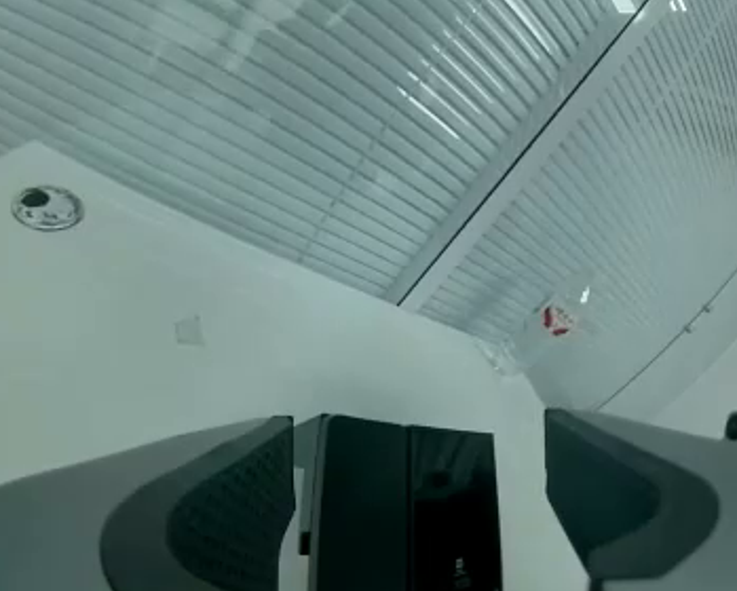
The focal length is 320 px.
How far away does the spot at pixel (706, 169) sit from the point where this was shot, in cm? 43.6 cm
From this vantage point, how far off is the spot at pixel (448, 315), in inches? 22.7 in
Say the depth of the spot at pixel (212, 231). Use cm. 35.6 cm
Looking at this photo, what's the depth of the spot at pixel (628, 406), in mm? 1148 mm
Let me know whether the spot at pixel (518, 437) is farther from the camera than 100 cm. no
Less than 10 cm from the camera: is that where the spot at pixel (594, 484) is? yes
